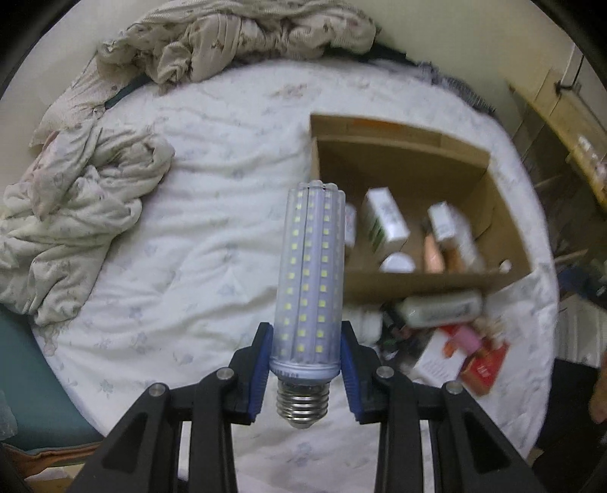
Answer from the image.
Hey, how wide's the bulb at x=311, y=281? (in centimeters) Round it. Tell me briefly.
3 centimetres or so.
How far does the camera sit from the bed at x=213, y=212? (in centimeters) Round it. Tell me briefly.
Approximately 32 centimetres.
